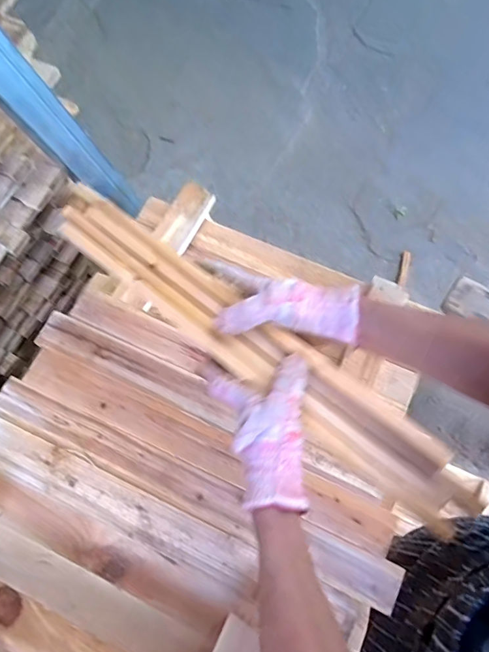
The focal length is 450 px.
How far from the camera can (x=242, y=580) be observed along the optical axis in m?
0.493

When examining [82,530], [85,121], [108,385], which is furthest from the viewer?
[85,121]

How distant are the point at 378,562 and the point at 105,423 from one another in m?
0.366

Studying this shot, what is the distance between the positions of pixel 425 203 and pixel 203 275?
2.018 metres

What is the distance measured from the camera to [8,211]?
0.769m

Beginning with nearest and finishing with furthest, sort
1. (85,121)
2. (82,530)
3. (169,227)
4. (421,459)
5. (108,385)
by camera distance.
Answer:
(421,459)
(82,530)
(108,385)
(169,227)
(85,121)

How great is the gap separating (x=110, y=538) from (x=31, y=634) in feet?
0.401

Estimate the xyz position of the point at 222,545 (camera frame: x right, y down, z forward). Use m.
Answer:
(-0.026, 0.256, 0.510)

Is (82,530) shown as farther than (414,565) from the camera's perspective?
No

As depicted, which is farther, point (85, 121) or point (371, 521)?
point (85, 121)

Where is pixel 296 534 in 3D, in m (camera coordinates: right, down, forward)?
(0.044, 0.178, 0.373)

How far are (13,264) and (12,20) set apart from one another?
0.351 m

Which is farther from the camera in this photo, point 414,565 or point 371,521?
point 414,565

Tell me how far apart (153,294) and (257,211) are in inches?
72.65

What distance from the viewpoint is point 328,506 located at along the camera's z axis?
52.4 centimetres

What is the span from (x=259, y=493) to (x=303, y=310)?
17.4 centimetres

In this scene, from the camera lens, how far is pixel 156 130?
2.365 metres

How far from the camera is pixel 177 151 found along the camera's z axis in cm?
239.6

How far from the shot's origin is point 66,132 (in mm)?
641

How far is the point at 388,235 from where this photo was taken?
2142mm

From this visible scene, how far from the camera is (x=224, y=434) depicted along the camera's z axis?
0.558m

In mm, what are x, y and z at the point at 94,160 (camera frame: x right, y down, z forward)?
(-225, -247, 701)

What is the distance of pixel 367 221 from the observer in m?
2.167
